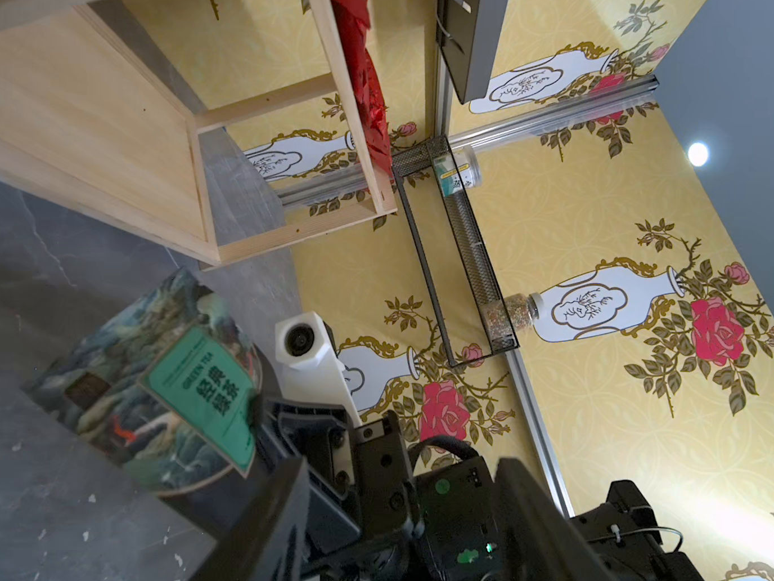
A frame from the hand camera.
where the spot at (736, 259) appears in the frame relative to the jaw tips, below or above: above
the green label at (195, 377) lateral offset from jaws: left by 8 cm
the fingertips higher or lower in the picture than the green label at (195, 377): lower
